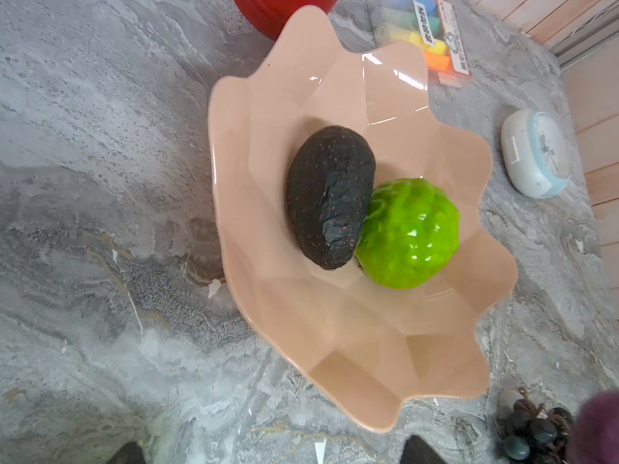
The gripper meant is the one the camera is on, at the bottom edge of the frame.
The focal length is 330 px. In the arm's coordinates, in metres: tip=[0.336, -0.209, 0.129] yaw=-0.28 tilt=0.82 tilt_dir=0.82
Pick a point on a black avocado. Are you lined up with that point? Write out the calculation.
Black avocado: pixel (328, 185)
Where the gripper would land if lowered straight down: (181, 407)
Gap right in the image ≈ 0.071 m
Gap up in the image ≈ 0.125 m
Image right, in the arm's axes = (cos(yaw), sin(yaw)) = (cos(-0.28), sin(-0.28)) = (0.961, -0.276)
Image up, in the arm's axes = (-sin(yaw), cos(yaw)) = (0.276, 0.961)
Move = gap right × image right + gap up × image up = 0.071 × (0.961, -0.276) + 0.125 × (0.276, 0.961) = (0.103, 0.101) m
Goal = tip + move = (0.336, -0.209) + (0.103, 0.101) = (0.439, -0.108) m
Distance to move = √(0.103² + 0.101²) = 0.144 m
Lined up (within 0.02 m)? 0.144 ≥ 0.02, so no
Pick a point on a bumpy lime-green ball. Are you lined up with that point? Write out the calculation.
Bumpy lime-green ball: pixel (407, 246)
Where the gripper would land if lowered straight down: (181, 407)
Gap right in the image ≈ 0.131 m
Gap up in the image ≈ 0.093 m
Image right, in the arm's axes = (cos(yaw), sin(yaw)) = (cos(-0.28), sin(-0.28)) = (0.961, -0.276)
Image up, in the arm's axes = (-sin(yaw), cos(yaw)) = (0.276, 0.961)
Move = gap right × image right + gap up × image up = 0.131 × (0.961, -0.276) + 0.093 × (0.276, 0.961) = (0.152, 0.053) m
Goal = tip + move = (0.336, -0.209) + (0.152, 0.053) = (0.488, -0.156) m
Distance to move = √(0.152² + 0.053²) = 0.161 m
Lined up (within 0.02 m)? 0.161 ≥ 0.02, so no
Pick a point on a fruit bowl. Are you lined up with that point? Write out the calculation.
Fruit bowl: pixel (384, 347)
Where the gripper would land if lowered straight down: (181, 407)
Gap right in the image ≈ 0.134 m
Gap up in the image ≈ 0.032 m
Image right, in the arm's axes = (cos(yaw), sin(yaw)) = (cos(-0.28), sin(-0.28)) = (0.961, -0.276)
Image up, in the arm's axes = (-sin(yaw), cos(yaw)) = (0.276, 0.961)
Move = gap right × image right + gap up × image up = 0.134 × (0.961, -0.276) + 0.032 × (0.276, 0.961) = (0.138, -0.006) m
Goal = tip + move = (0.336, -0.209) + (0.138, -0.006) = (0.474, -0.215) m
Distance to move = √(0.138² + (-0.006)²) = 0.138 m
Lined up (within 0.02 m)? 0.138 ≥ 0.02, so no
